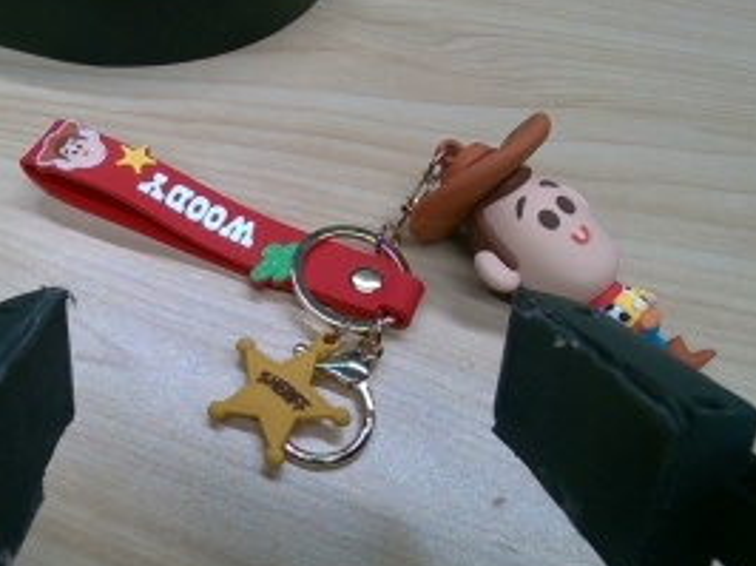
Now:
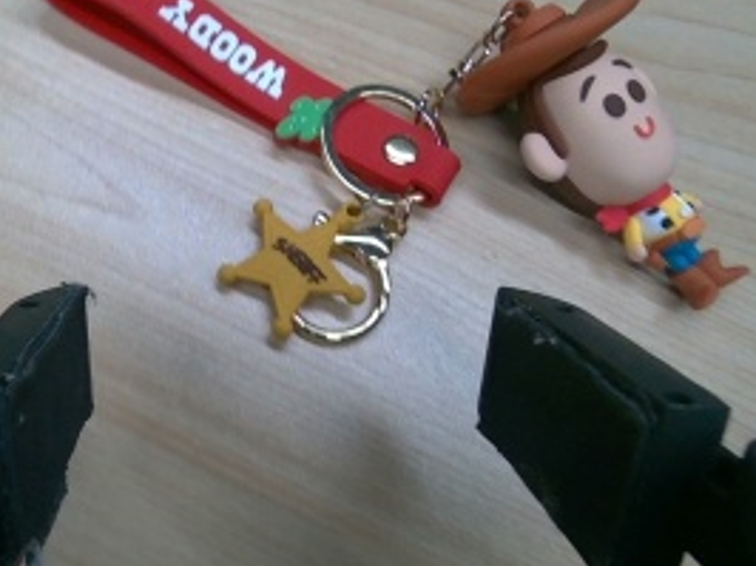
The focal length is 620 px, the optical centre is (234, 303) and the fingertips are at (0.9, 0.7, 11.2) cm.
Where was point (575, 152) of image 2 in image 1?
[524, 263]
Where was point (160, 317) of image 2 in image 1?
[157, 458]
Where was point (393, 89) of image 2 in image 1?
[352, 228]
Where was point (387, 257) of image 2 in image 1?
[368, 378]
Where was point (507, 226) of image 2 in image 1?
[478, 337]
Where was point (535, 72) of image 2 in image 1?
[473, 199]
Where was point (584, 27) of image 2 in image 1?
[507, 157]
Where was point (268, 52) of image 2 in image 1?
[238, 209]
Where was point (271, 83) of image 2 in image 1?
[242, 235]
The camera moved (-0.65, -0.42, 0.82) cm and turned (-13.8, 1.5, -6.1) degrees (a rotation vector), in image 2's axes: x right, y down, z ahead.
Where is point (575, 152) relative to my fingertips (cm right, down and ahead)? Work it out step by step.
Same point in image 1: (524, 263)
Lens distortion: small
With the camera's turn undone = (524, 263) rotated by (13.8, -1.5, 6.1) degrees = (526, 141)
Shift in x = 526 - 575 = -49 px
Pixels from centre = 526 - 234 = 292 px
Depth = (focal length * move right - pixels from centre * move ahead) / shift = (620 * (-0.65) - 292 * 0.82) / (-49) = (-403 - 239.44) / (-49) = -642.44 / (-49) = 13.1 cm
Right of the camera = (x - centre x) * depth / focal length = (575 - 234) * 13.1 / 620 = 7.2 cm
Down from the camera = (y - centre y) * depth / focal length = (152 - 303) * 13.1 / 620 = -3.2 cm
Offset = (right, down, depth) - fingertips = (7.2, -3.2, 13.1) - (0.9, 0.7, 11.2) = (6.3, -3.9, 1.9) cm
If I closed now, would that point be between the fingertips? no
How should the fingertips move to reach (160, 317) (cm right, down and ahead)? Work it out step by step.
Same point in image 1: (157, 458)
Lens distortion: small
With the camera's turn undone = (157, 458) rotated by (13.8, -1.5, 6.1) degrees = (135, 297)
Shift in x = 135 - 160 = -25 px
Pixels from centre = 135 - 234 = -99 px
Depth = (focal length * move right - pixels from centre * move ahead) / shift = (620 * (-0.65) - (-99) * 0.82) / (-25) = (-403 - (-81.18)) / (-25) = -321.82 / (-25) = 12.9 cm
Right of the camera = (x - centre x) * depth / focal length = (160 - 234) * 12.9 / 620 = -1.5 cm
Down from the camera = (y - centre y) * depth / focal length = (317 - 303) * 12.9 / 620 = 0.3 cm
Offset = (right, down, depth) - fingertips = (-1.5, 0.3, 12.9) - (0.9, 0.7, 11.2) = (-2.4, -0.4, 1.7) cm
If I closed now, would that point be between the fingertips? no
